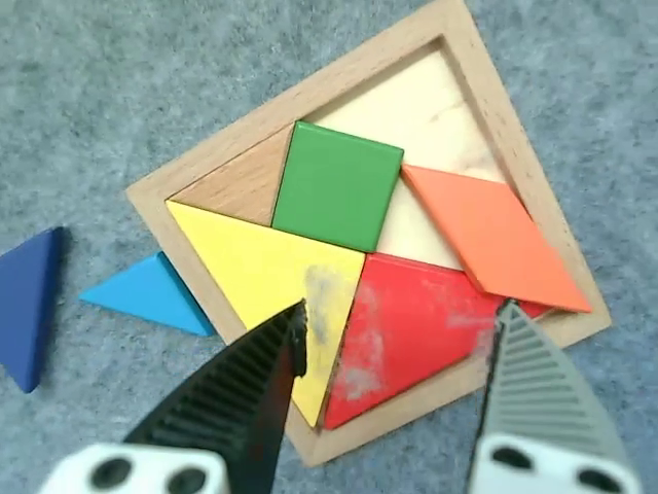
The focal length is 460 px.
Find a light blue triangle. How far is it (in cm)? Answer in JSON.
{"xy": [155, 294], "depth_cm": 16.1}
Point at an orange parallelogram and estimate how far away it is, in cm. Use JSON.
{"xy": [494, 242], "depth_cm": 15.1}
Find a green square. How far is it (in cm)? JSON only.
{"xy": [337, 185], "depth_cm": 14.8}
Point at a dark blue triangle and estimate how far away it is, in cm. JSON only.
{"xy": [27, 303], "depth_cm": 16.4}
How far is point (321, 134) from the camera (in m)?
0.14
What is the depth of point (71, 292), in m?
0.17
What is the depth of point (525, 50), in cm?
14.7
